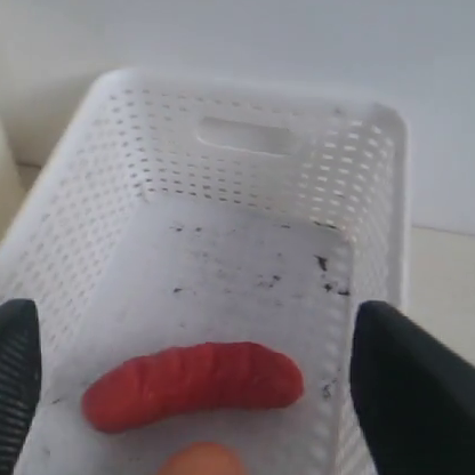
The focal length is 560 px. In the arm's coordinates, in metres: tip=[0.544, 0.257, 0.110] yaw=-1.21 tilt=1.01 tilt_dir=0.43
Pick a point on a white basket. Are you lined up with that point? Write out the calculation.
White basket: pixel (187, 215)
Where the gripper would land if it went straight down: (224, 467)
Gap right in the image ≈ -0.018 m
Gap up in the image ≈ 0.135 m
Image right, in the arm's axes = (cos(yaw), sin(yaw)) = (cos(-1.21), sin(-1.21)) = (0.353, -0.936)
Image up, in the arm's axes = (-sin(yaw), cos(yaw)) = (0.936, 0.353)
Move = gap right * image right + gap up * image up = -0.018 * (0.353, -0.936) + 0.135 * (0.936, 0.353) = (0.120, 0.065) m
New position = tip + move = (0.544, 0.257) + (0.120, 0.065) = (0.664, 0.322) m
Distance to move = sqrt(0.120^2 + 0.065^2) = 0.136 m
Lined up (within 0.02 m)? 0.136 >= 0.02, so no
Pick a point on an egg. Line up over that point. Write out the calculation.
Egg: pixel (202, 460)
Where the gripper would land if it went straight down: (224, 467)
Gap right in the image ≈ -0.009 m
Gap up in the image ≈ 0.002 m
Image right, in the arm's axes = (cos(yaw), sin(yaw)) = (cos(-1.21), sin(-1.21)) = (0.353, -0.936)
Image up, in the arm's axes = (-sin(yaw), cos(yaw)) = (0.936, 0.353)
Move = gap right * image right + gap up * image up = -0.009 * (0.353, -0.936) + 0.002 * (0.936, 0.353) = (-0.001, 0.009) m
New position = tip + move = (0.544, 0.257) + (-0.001, 0.009) = (0.543, 0.266) m
Distance to move = sqrt((-0.001)^2 + 0.009^2) = 0.009 m
Lined up before the move (within 0.02 m)? 0.009 < 0.02, so yes
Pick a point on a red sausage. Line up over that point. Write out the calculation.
Red sausage: pixel (240, 375)
Where the gripper would land if it went straight down: (224, 467)
Gap right in the image ≈ 0.008 m
Gap up in the image ≈ 0.033 m
Image right, in the arm's axes = (cos(yaw), sin(yaw)) = (cos(-1.21), sin(-1.21)) = (0.353, -0.936)
Image up, in the arm's axes = (-sin(yaw), cos(yaw)) = (0.936, 0.353)
Move = gap right * image right + gap up * image up = 0.008 * (0.353, -0.936) + 0.033 * (0.936, 0.353) = (0.034, 0.004) m
New position = tip + move = (0.544, 0.257) + (0.034, 0.004) = (0.578, 0.261) m
Distance to move = sqrt(0.034^2 + 0.004^2) = 0.034 m
Lined up before the move (within 0.02 m)? 0.034 >= 0.02, so no
